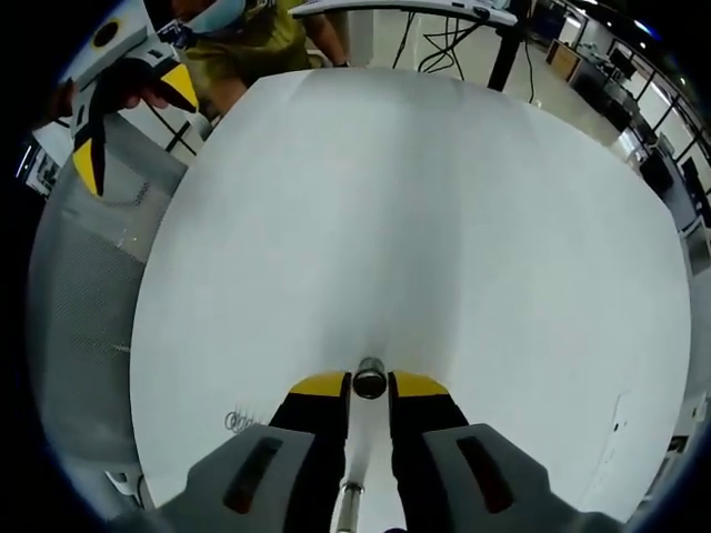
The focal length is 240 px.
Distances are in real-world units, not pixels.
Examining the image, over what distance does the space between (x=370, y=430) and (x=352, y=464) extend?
0.110 ft

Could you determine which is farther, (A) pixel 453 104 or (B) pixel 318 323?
(A) pixel 453 104

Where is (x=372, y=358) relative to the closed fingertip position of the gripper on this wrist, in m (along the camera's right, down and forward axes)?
(0.001, -0.003, 0.027)

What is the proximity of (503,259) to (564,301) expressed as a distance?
0.262 ft

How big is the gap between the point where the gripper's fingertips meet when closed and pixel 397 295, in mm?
63

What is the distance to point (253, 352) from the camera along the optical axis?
0.15 m

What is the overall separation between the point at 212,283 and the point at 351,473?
0.621 ft

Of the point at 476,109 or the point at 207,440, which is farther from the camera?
the point at 476,109

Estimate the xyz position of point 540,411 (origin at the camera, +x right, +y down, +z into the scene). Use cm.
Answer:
(14.8, 11.9, 13.1)

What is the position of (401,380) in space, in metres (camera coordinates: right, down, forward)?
(0.017, 0.051, 0.102)

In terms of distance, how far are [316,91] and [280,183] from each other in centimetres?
17.5

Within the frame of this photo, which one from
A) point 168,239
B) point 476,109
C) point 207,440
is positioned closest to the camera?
point 207,440

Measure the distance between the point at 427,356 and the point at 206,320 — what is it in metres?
0.18

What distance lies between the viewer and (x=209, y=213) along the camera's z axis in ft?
0.64

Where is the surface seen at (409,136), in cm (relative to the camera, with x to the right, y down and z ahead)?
(4.6, -14.1, 21.4)

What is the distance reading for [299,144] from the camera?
214 mm

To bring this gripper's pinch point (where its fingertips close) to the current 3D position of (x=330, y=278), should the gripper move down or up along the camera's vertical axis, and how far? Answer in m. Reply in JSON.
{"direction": "up", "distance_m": 0.057}

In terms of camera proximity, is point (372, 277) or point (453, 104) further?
point (453, 104)

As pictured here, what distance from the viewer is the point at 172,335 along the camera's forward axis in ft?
0.52

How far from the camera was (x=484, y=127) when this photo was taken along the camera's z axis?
0.730 feet

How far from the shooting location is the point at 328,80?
261 millimetres

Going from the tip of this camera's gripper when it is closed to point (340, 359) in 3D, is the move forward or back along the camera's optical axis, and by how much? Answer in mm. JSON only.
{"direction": "forward", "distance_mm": 28}

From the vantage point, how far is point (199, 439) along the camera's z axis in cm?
12.9

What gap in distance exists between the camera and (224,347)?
0.511ft

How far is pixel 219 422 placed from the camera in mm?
136

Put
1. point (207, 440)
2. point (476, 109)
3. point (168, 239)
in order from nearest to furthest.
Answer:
point (207, 440) < point (168, 239) < point (476, 109)

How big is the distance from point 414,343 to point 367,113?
0.24 meters
